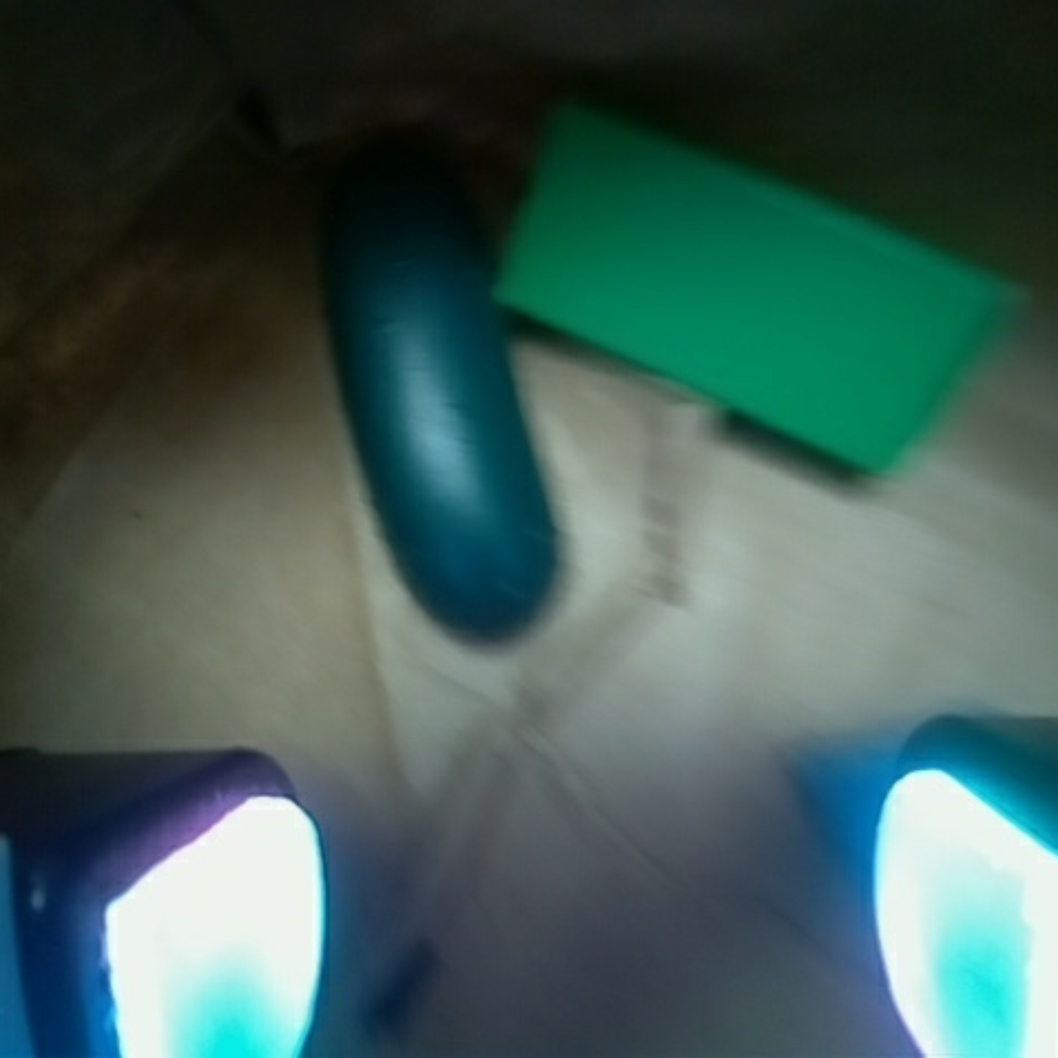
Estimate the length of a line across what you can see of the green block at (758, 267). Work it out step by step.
Physical size ≈ 2.8 cm
Edge pixels: (702, 393), (793, 189)
Apparent size = √((793 - 702)² + (393 - 189)²) = 223 px
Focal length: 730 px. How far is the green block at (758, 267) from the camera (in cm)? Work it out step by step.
Distance = focal length · physical size / apparent size = 730 · 2.8 / 223 = 9.2 cm
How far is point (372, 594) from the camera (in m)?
0.110
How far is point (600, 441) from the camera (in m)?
0.112
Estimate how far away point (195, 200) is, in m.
0.113
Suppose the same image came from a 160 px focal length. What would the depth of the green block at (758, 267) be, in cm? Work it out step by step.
Distance = focal length · physical size / apparent size = 160 · 2.8 / 223 = 2.0 cm
